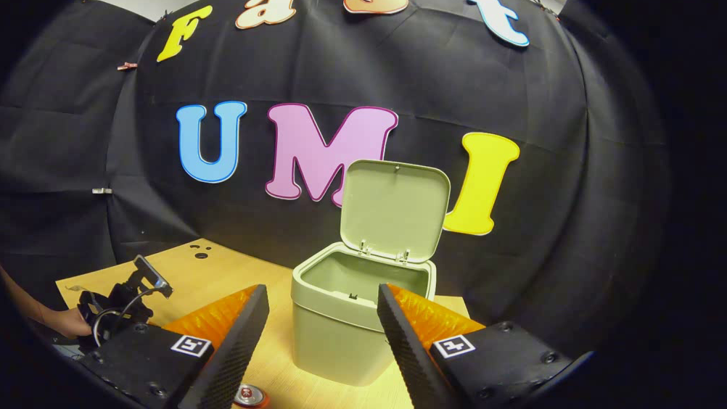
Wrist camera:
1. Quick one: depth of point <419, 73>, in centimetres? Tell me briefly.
Close to 48.8 centimeters.
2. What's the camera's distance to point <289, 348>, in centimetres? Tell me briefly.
Roughly 41.0 centimeters.
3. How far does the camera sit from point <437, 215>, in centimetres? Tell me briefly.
Maybe 39.2 centimeters.
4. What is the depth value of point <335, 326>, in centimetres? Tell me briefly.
Roughly 31.4 centimeters from the viewpoint.
